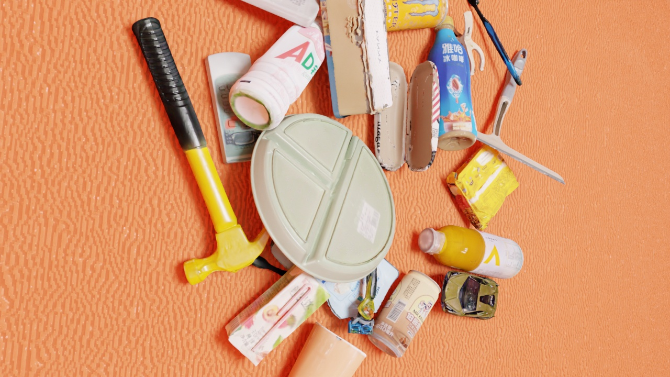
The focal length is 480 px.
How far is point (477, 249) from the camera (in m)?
0.721
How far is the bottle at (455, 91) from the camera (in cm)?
73.7
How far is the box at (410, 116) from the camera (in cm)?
69.6
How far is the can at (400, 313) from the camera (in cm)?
68.9
